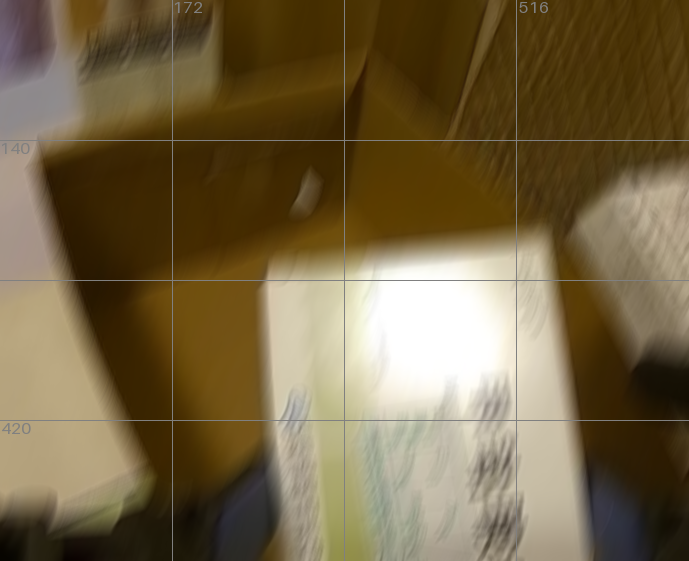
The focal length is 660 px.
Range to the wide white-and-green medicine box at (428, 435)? That's 14.4 centimeters.
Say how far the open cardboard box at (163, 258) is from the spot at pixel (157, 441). Approximately 12.5 centimeters.
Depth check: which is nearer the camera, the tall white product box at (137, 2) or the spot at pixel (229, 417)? It's the spot at pixel (229, 417).
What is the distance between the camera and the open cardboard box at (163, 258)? I'd say 42.7 centimeters.
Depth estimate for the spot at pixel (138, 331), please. Roughly 40.9 centimeters.
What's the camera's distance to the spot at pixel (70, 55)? 47.2 centimeters from the camera.
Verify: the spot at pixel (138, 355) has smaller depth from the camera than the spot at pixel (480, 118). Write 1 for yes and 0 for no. 1
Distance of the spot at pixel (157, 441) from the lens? Around 36.0 centimeters.
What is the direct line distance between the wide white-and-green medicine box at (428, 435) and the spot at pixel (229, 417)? Straight line: 25.2 centimeters.
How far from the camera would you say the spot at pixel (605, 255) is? Somewhere near 19.2 centimeters.
